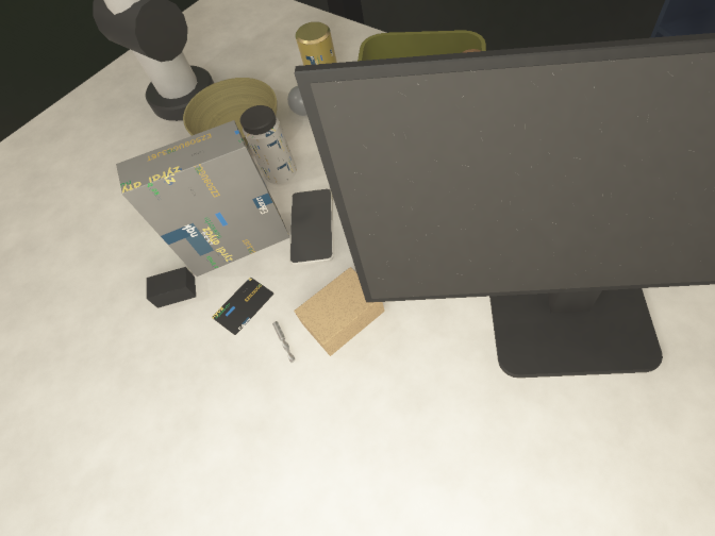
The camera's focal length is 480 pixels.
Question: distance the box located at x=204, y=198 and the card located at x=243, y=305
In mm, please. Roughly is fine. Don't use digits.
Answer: One hundred seventy-seven millimetres.

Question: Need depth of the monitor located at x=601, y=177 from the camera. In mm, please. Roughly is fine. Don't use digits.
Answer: Three hundred ninety-nine millimetres.

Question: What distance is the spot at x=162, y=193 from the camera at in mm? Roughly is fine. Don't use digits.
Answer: Six hundred forty-three millimetres.

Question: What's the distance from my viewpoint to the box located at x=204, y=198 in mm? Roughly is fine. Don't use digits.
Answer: Six hundred seventy-six millimetres.

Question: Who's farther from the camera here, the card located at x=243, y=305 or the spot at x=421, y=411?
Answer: The card located at x=243, y=305.

